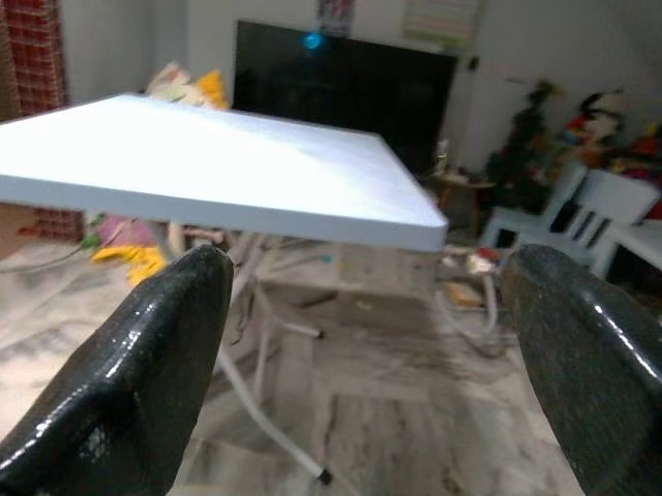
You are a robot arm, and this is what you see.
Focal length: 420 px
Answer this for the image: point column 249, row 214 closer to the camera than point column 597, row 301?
no
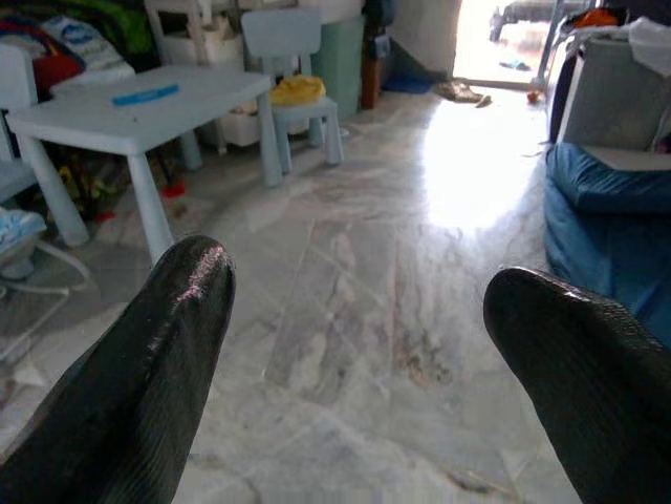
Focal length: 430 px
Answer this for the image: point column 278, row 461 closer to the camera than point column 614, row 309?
no
